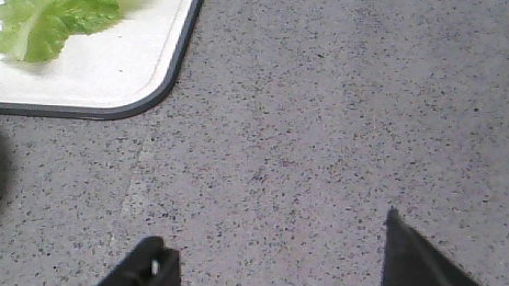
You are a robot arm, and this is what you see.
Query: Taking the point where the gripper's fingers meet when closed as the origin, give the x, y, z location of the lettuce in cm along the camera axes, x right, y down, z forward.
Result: (-17.1, -13.5, 34.5)
